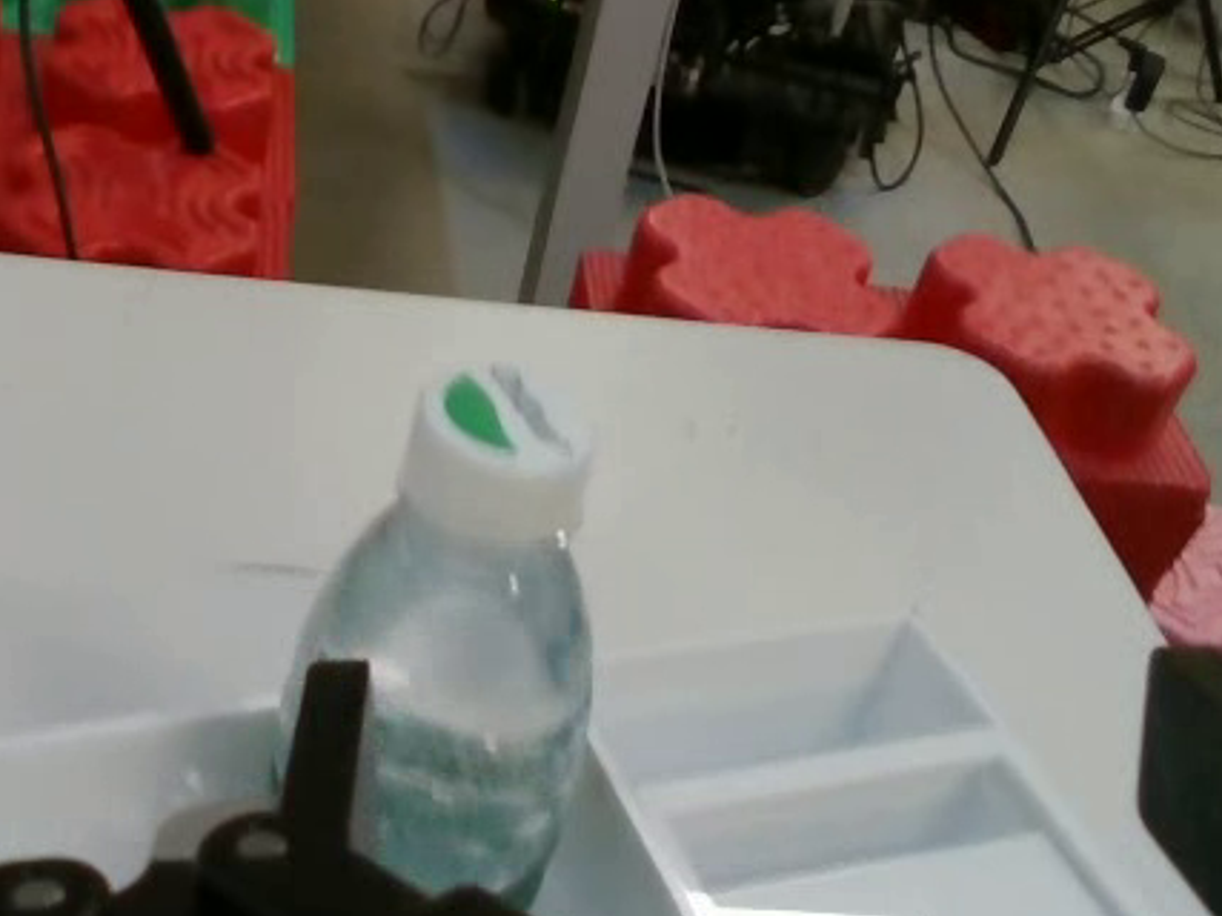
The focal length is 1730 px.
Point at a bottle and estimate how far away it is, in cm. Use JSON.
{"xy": [453, 593], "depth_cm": 30.6}
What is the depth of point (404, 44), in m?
2.123
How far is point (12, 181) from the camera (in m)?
0.804
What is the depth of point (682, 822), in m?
0.384
